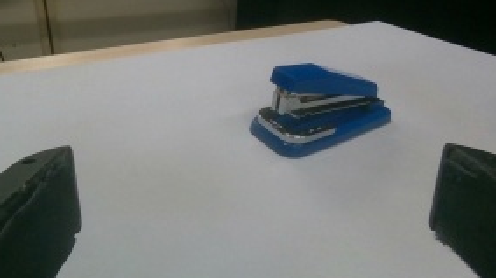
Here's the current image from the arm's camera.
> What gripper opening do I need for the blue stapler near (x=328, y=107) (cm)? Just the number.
7.0
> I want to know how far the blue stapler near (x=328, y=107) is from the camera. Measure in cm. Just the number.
31.4
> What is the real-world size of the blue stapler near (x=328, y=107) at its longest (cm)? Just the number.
11.0
